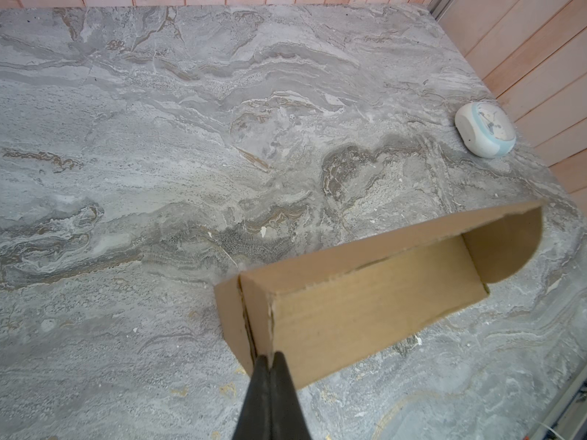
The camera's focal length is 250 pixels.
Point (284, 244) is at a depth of 297 mm.
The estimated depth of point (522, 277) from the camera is 415 mm.
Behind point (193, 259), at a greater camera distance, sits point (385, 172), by 142 mm.
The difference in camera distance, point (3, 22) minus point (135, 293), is 51 mm.
